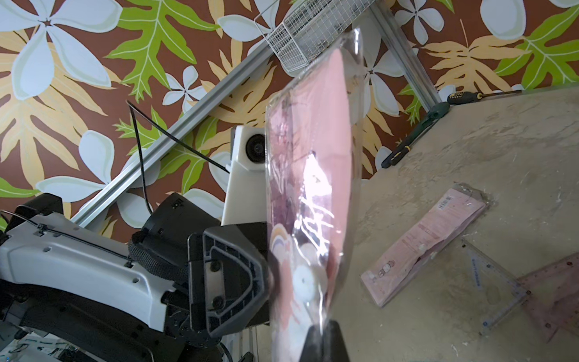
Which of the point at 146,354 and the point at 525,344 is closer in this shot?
the point at 525,344

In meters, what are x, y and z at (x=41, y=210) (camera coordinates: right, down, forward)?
(-0.277, 0.032, 0.332)

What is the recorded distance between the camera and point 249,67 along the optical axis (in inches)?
24.91

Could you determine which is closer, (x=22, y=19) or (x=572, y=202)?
(x=572, y=202)

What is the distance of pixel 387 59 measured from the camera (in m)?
0.72

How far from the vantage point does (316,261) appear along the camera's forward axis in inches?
4.00

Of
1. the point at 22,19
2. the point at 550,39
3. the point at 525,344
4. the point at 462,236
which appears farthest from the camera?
the point at 22,19

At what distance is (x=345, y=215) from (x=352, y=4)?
1.831 feet

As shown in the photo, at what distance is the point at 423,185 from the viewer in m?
0.50

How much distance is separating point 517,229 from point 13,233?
1.856 feet

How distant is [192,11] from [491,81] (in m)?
0.69

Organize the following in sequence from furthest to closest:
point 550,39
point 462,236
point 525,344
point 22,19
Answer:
point 22,19, point 550,39, point 462,236, point 525,344

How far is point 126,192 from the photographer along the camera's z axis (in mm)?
648

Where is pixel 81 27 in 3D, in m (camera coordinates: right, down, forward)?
(-0.412, -0.286, 0.591)

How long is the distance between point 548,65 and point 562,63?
21 millimetres

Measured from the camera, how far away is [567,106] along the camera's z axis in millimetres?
368

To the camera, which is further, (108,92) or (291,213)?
(108,92)

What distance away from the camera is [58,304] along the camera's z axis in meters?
0.34

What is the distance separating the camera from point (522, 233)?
28.8 cm

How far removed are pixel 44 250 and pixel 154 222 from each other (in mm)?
140

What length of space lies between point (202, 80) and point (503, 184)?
0.63 metres

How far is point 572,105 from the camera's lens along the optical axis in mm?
363

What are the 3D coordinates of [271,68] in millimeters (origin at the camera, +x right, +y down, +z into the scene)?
(-39, -259, 671)
